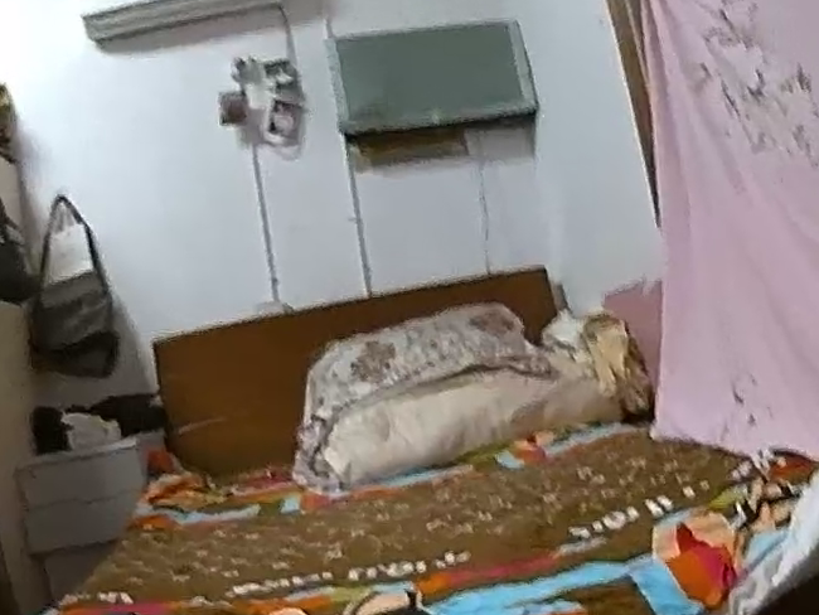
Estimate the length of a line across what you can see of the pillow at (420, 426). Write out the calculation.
True size ≈ 82.4 cm
Opposite edges: (320, 452), (600, 381)
Apparent size = √((600 - 320)² + (452 - 381)²) = 289 px
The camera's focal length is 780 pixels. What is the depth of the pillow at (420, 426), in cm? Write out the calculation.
Depth = focal length × true size / apparent size = 780 × 82.4 / 289 = 222.4 cm
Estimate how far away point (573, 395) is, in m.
2.218
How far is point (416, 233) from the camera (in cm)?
275.5
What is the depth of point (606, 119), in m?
2.189
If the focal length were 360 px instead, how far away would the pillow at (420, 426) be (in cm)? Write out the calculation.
Depth = focal length × true size / apparent size = 360 × 82.4 / 289 = 102.6 cm
